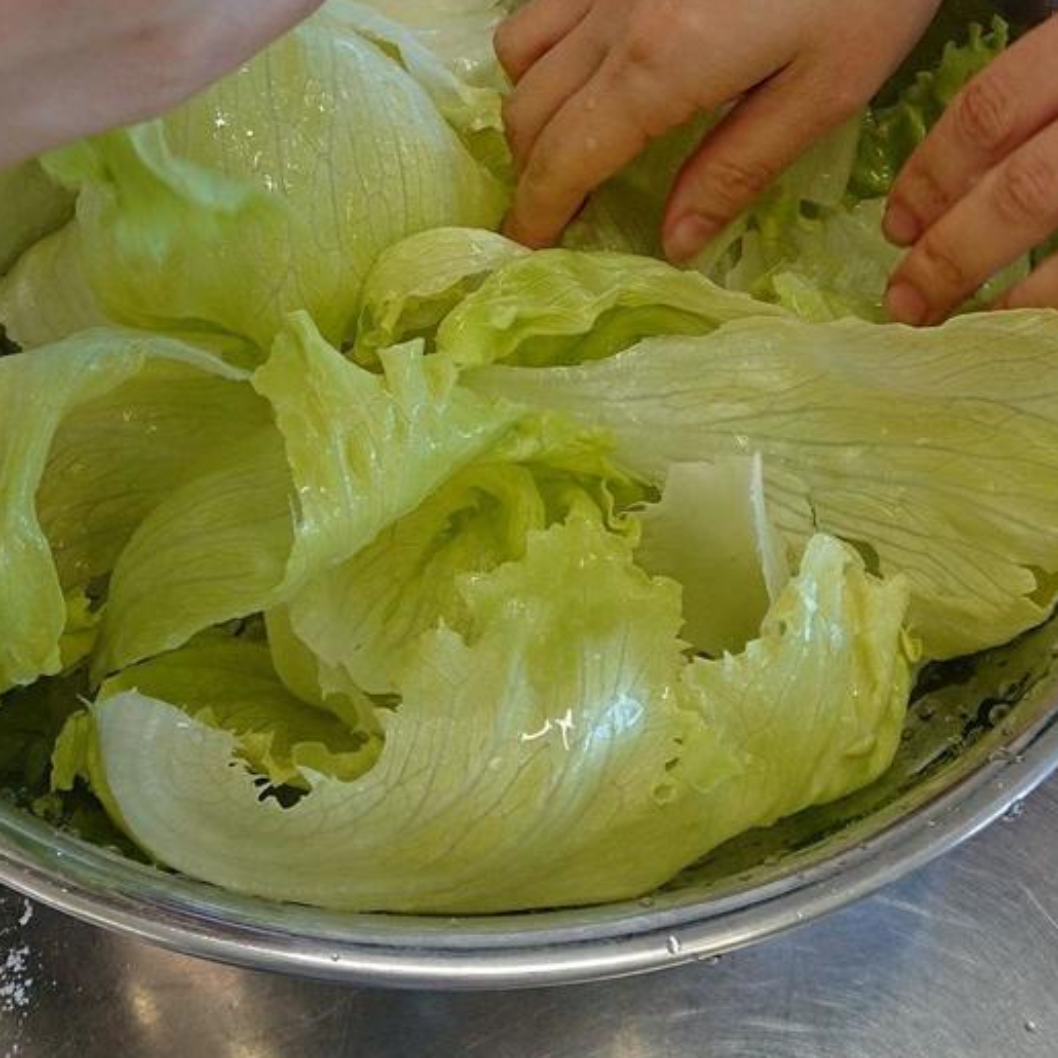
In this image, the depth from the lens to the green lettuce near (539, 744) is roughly 535mm.
